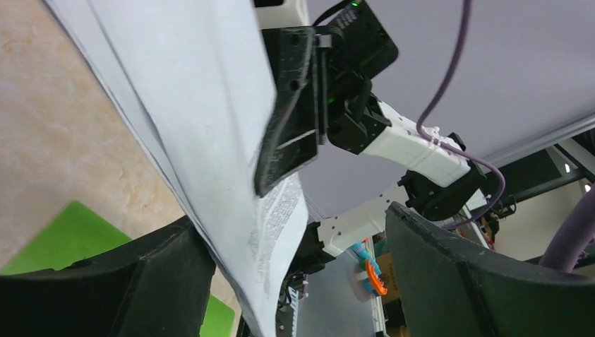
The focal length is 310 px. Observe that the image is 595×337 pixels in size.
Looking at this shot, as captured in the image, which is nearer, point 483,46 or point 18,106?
point 18,106

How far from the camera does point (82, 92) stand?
1.623 feet

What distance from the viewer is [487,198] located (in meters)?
0.520

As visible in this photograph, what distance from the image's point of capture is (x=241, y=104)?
169 mm

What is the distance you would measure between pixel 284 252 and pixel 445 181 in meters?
0.308

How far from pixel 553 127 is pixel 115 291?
969 millimetres

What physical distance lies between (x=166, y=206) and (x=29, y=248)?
0.198 meters

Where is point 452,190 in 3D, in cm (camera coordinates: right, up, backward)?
(23.6, -3.4, -46.0)

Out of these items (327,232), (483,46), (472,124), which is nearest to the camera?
(327,232)

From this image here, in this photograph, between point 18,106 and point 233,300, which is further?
point 233,300

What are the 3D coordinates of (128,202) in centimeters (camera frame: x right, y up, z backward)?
(-26.1, -5.2, -47.3)

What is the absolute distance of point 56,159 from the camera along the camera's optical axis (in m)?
0.414

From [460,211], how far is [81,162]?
603 mm

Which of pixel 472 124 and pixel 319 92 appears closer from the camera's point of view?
pixel 319 92

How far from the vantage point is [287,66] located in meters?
0.217

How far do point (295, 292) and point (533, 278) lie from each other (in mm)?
703

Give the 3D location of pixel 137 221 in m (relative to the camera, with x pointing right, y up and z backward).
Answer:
(-0.246, -0.081, -0.469)

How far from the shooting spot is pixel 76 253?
0.381m

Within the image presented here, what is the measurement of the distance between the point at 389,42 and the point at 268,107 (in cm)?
16.1

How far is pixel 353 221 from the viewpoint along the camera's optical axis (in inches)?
22.61

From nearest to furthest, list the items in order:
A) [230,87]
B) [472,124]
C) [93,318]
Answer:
[93,318] → [230,87] → [472,124]

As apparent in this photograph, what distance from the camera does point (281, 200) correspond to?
0.243m

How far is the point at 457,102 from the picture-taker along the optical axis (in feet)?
2.416
